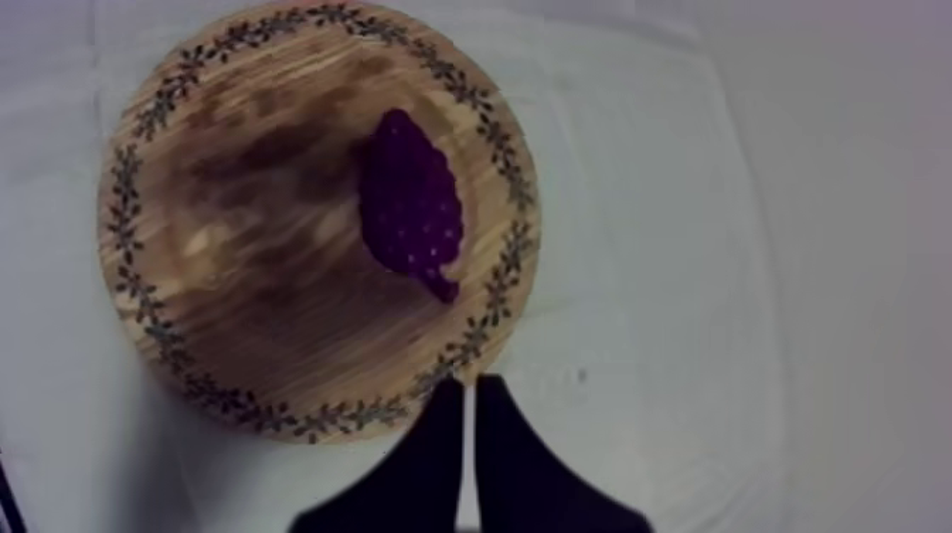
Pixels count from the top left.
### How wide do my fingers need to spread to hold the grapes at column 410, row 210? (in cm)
The width of the grapes at column 410, row 210 is 6.3 cm.

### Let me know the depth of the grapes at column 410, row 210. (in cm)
In camera coordinates, the grapes at column 410, row 210 has a depth of 32.0 cm.

